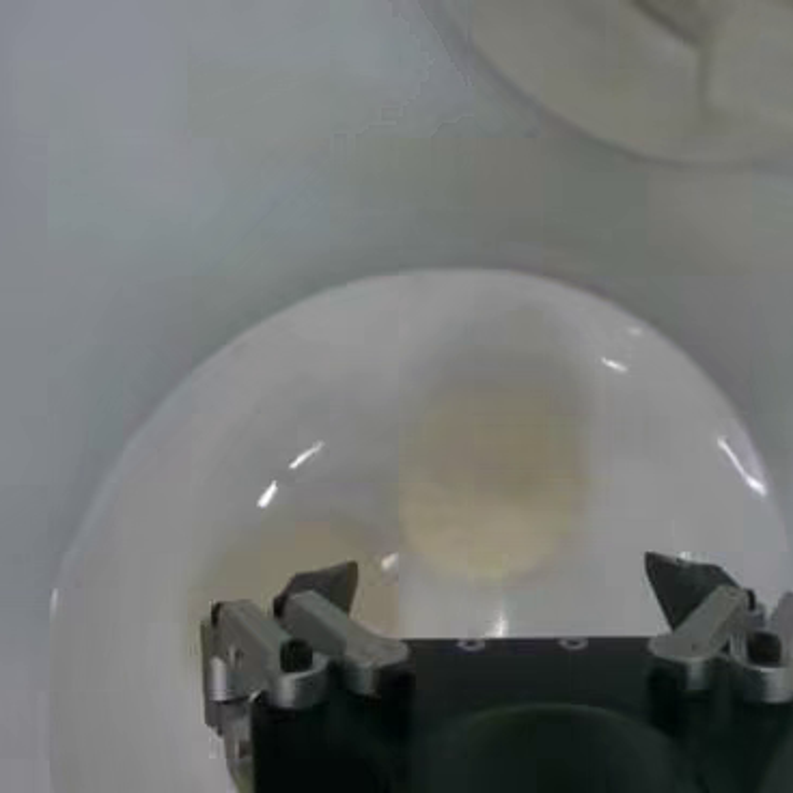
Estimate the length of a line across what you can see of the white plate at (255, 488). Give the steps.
Actual size: about 27.7 cm
Opposite edges: (52, 619), (715, 387)
Size in pixels = sqrt((715 - 52)^2 + (619 - 387)^2) = 702 px
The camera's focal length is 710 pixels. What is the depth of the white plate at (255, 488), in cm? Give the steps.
Distance from the camera = focal length * actual size / size in pixels = 710 * 27.7 / 702 = 28.0 cm
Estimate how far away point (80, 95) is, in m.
0.268
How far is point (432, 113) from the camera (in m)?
0.305
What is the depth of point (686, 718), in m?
0.142
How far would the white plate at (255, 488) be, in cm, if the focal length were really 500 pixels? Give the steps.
Distance from the camera = focal length * actual size / size in pixels = 500 * 27.7 / 702 = 19.7 cm
